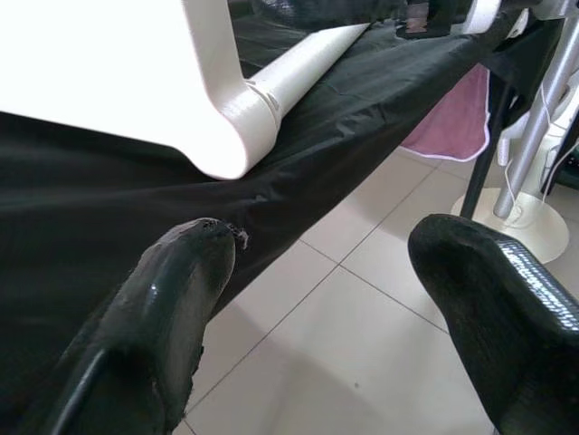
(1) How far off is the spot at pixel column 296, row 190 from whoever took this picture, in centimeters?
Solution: The camera is 24.7 centimeters from the spot at pixel column 296, row 190.
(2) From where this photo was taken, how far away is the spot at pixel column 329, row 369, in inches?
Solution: About 33.1 inches.
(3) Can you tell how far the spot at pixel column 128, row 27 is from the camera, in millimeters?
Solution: Maybe 205 millimeters.
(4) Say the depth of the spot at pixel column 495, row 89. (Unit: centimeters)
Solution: The camera is 60.1 centimeters from the spot at pixel column 495, row 89.
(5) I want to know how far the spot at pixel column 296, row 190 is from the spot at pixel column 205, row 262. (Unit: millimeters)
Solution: Straight line: 170 millimeters.
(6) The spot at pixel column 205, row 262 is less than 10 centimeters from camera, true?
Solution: Yes.
